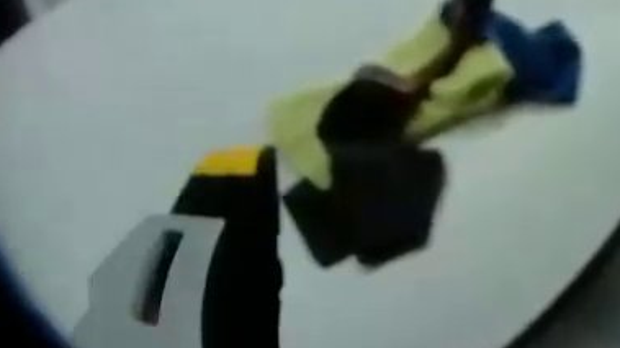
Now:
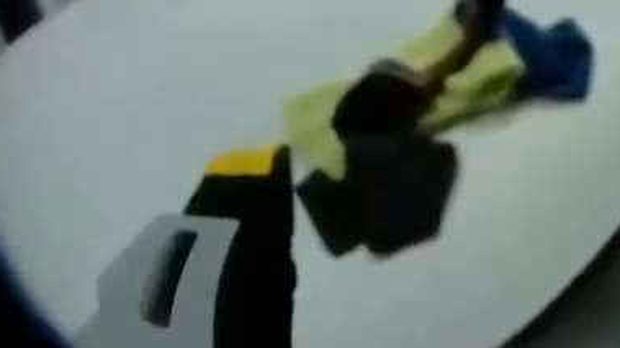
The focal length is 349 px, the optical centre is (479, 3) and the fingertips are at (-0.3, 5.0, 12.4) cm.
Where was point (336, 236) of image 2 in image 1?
[324, 246]
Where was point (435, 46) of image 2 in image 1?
[422, 50]
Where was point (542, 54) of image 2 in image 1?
[530, 58]
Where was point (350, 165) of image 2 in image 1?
[337, 175]
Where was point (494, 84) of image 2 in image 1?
[482, 88]
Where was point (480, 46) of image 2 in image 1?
[467, 50]
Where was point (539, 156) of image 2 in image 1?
[528, 161]
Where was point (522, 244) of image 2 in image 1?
[513, 252]
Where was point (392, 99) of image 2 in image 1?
[377, 108]
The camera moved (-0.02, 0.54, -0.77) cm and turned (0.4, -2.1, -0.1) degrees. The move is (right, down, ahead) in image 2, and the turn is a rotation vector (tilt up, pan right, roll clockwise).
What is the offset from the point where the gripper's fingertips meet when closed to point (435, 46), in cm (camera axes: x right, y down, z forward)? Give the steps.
Same point in image 1: (422, 50)
Lens distortion: small
Corrected for the turn = (422, 50) rotated by (-0.4, 2.1, 0.1) degrees = (435, 52)
Shift in y = 52 - 46 = 6 px, too small to triangulate
Depth by eye ≈ 37.1 cm
Right of the camera = (x - centre x) * depth / focal length = (435 - 479) * 37.1 / 349 = -4.7 cm
Down from the camera = (y - centre y) * depth / focal length = (46 - 3) * 37.1 / 349 = 4.6 cm
From the fingertips = (right, down, depth) - fingertips = (-4.7, 4.6, 37.1) - (-0.3, 5.0, 12.4) = (-4.4, -0.4, 24.7) cm
If I closed now, would that point be between the fingertips? no
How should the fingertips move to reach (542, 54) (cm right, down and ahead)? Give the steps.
Same point in image 1: (530, 58)
Lens distortion: small
Corrected for the turn = (530, 58) rotated by (-0.4, 2.1, 0.1) degrees = (543, 61)
Shift in y = 61 - 54 = 7 px, too small to triangulate
Depth by eye ≈ 36.1 cm
Right of the camera = (x - centre x) * depth / focal length = (542 - 479) * 36.1 / 349 = 6.5 cm
Down from the camera = (y - centre y) * depth / focal length = (54 - 3) * 36.1 / 349 = 5.3 cm
From the fingertips = (right, down, depth) - fingertips = (6.5, 5.3, 36.1) - (-0.3, 5.0, 12.4) = (6.8, 0.3, 23.7) cm
If I closed now, would that point be between the fingertips? no
